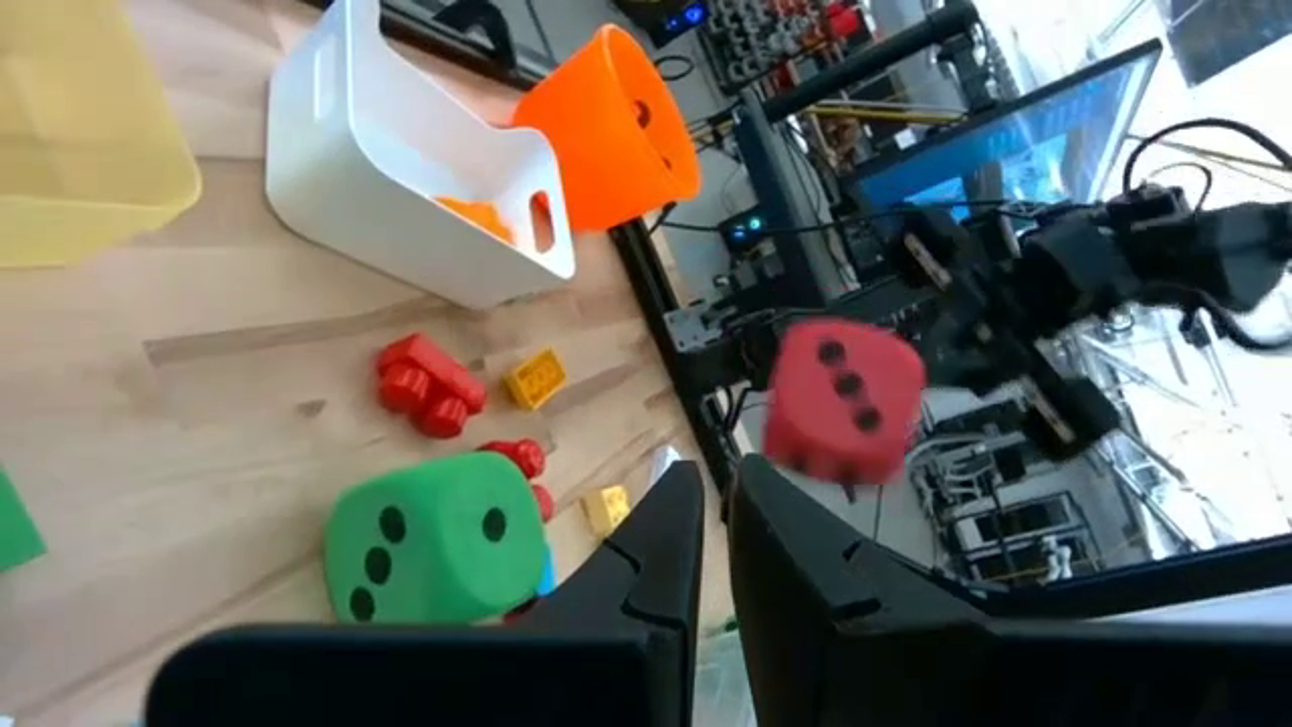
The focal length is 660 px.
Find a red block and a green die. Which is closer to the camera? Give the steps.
Red block: at (414, 352), depth ≈ 38.2 cm
Green die: at (433, 562), depth ≈ 28.5 cm
Compare the depths: 28.5 < 38.2
Answer: green die
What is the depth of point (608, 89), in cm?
55.3
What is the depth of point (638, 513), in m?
0.08
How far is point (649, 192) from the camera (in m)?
0.61
